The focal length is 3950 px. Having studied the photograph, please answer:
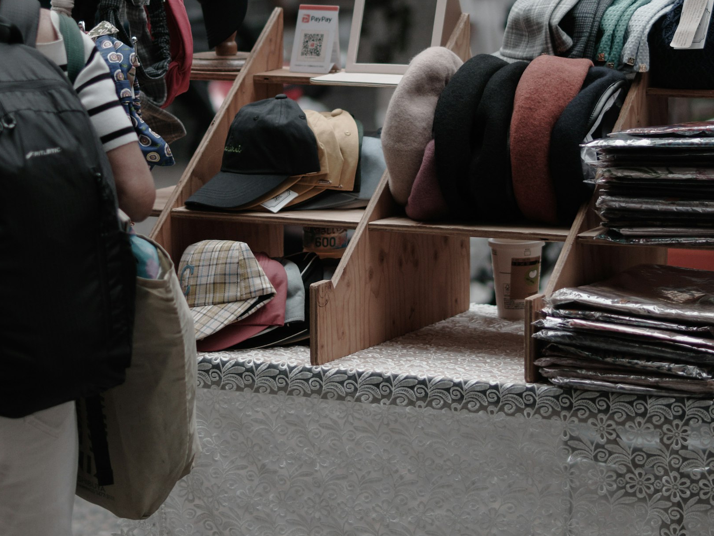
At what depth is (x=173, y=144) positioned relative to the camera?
18.6m

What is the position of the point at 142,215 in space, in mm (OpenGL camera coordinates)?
(-329, 81, -6059)

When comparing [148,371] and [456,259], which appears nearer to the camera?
[148,371]

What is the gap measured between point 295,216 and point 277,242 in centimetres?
42

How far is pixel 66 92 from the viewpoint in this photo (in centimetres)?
562

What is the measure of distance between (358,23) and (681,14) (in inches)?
55.3

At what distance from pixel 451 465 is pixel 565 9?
869 mm

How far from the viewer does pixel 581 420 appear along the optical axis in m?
6.34

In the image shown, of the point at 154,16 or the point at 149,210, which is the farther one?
the point at 154,16

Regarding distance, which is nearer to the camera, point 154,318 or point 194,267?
point 154,318

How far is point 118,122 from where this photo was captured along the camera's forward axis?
5.94 metres

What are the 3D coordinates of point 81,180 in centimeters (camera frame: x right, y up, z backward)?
(-39, 12, -553)

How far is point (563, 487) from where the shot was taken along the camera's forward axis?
22.0ft

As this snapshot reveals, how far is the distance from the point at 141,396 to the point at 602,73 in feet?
3.76

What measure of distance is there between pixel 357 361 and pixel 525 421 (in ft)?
1.09

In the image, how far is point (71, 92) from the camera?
18.6 ft

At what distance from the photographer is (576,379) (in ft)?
20.7

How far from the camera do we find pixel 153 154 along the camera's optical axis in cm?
713

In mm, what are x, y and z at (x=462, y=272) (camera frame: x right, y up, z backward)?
(208, -9, -7766)

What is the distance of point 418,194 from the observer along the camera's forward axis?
6.80 metres

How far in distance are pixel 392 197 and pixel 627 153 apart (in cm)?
74
